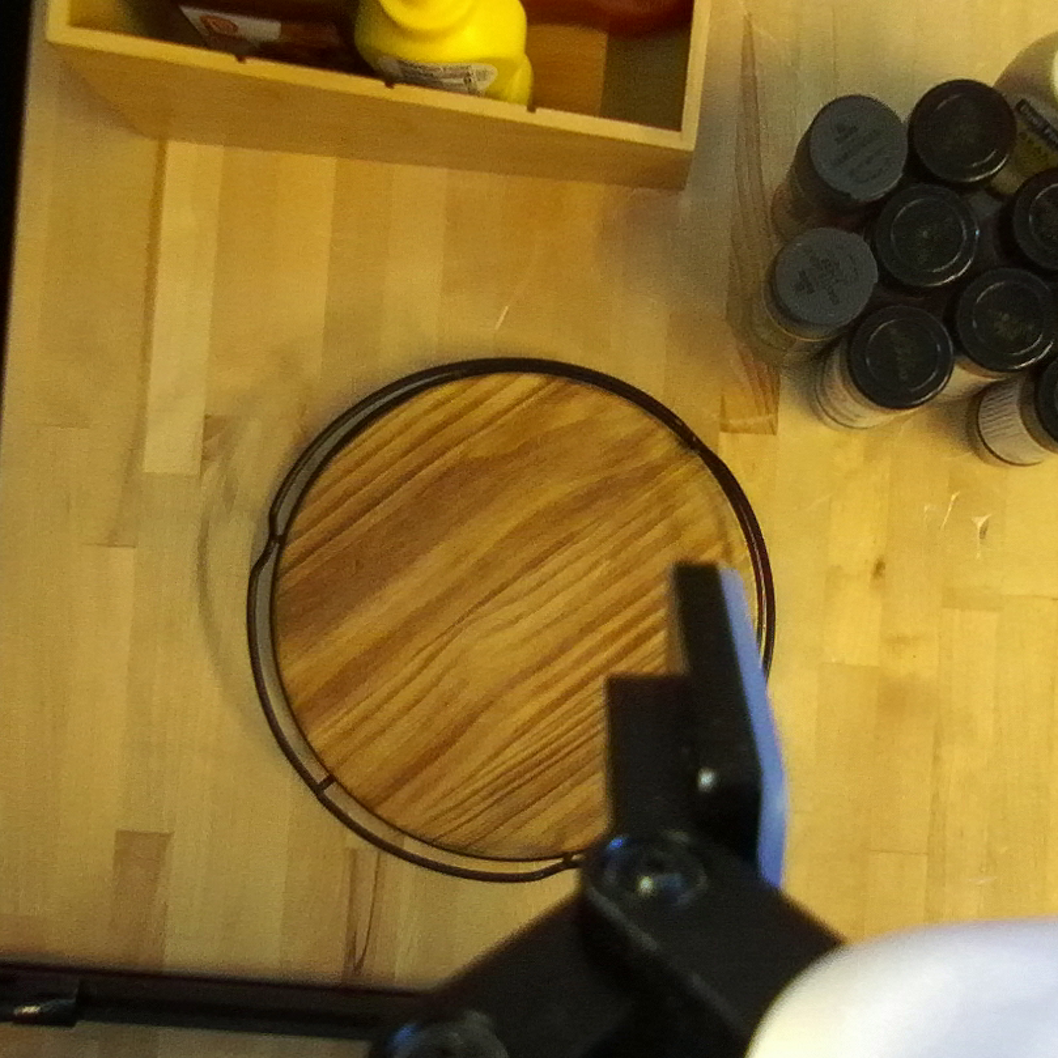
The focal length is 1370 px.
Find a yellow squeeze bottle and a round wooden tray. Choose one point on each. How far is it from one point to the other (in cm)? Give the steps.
Yellow squeeze bottle: pixel (438, 16), depth ~ 53.7 cm
Round wooden tray: pixel (491, 510), depth ~ 64.8 cm
Offset across the image ~ 19.4 cm
Depth offset = 64.8 - 53.7 = 11.1 cm
Total distance = sqrt(offset across the image**2 + depth offset**2) = sqrt(19.4**2 + 11.1**2) = 22.4 cm
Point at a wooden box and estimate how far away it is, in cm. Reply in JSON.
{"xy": [604, 128], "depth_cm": 60.4}
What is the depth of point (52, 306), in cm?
68.0
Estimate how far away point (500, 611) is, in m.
0.646
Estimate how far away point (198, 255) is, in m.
0.680
